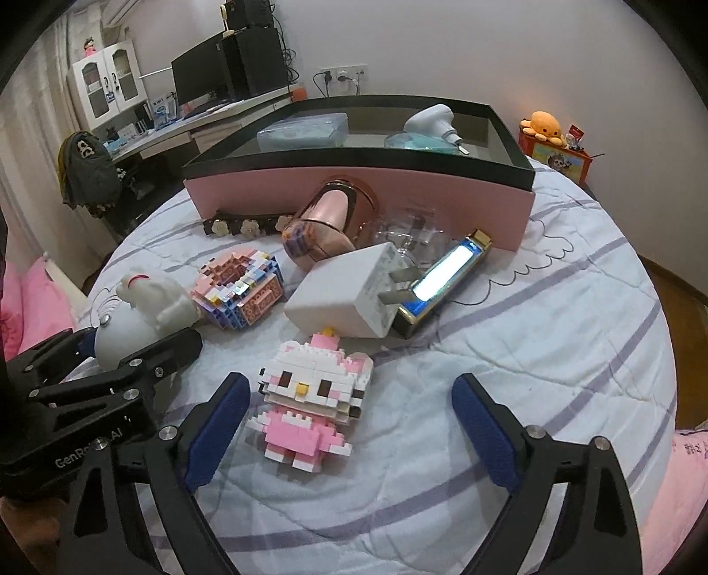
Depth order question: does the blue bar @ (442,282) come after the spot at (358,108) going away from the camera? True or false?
false
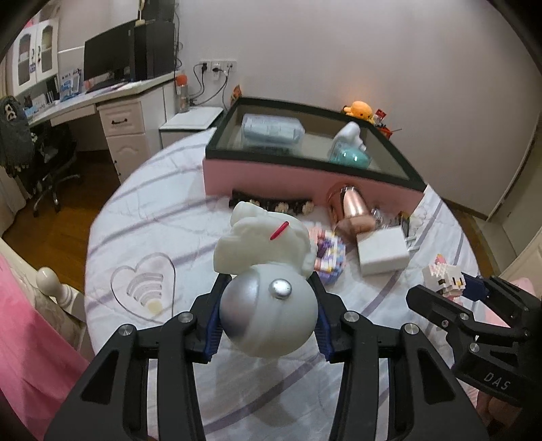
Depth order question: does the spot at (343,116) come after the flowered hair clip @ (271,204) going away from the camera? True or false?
true
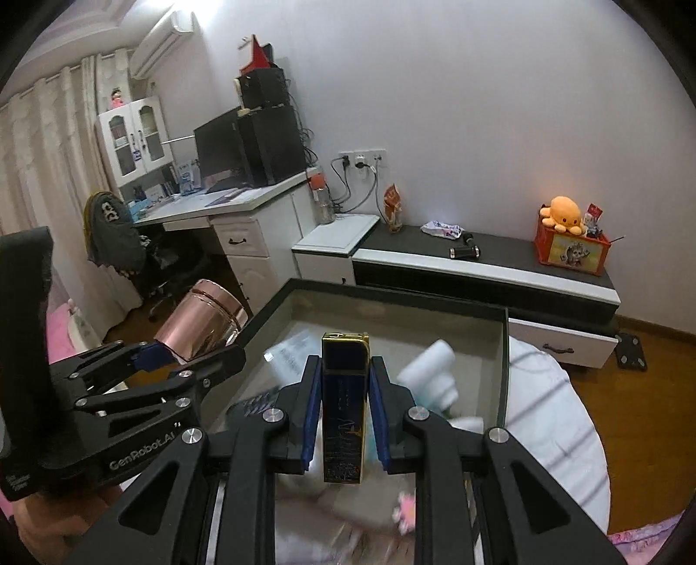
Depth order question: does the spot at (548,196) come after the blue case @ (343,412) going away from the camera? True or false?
true
